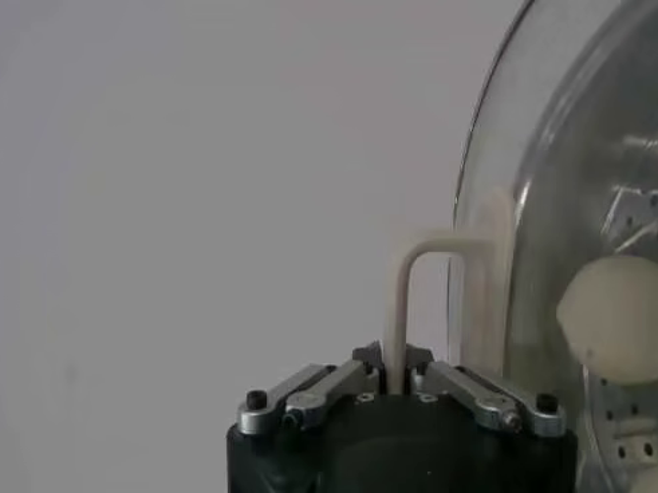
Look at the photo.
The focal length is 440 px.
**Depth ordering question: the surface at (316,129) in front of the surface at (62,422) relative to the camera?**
yes

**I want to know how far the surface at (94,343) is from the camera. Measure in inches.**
20.1

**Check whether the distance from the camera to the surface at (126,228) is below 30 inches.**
yes

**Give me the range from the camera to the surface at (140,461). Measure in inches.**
21.9

